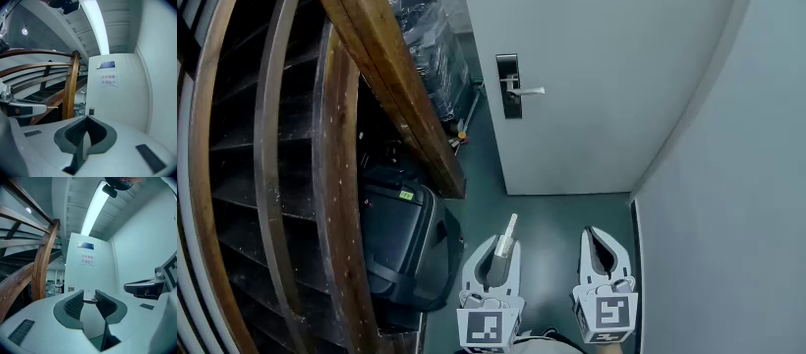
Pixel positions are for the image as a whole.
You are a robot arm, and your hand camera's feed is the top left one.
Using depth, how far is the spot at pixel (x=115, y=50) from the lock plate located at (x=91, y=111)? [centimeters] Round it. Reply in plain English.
A straight line from the spot at pixel (x=115, y=50) to the lock plate located at (x=91, y=111) would be 156 centimeters long.

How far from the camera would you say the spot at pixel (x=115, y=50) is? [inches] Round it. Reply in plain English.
From the lens, the spot at pixel (x=115, y=50) is about 45 inches away.

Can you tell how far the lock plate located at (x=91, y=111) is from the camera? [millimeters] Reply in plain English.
The camera is separated from the lock plate located at (x=91, y=111) by 657 millimeters.

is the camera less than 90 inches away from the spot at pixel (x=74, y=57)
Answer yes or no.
yes

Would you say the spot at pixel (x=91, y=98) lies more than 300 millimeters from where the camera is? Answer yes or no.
yes

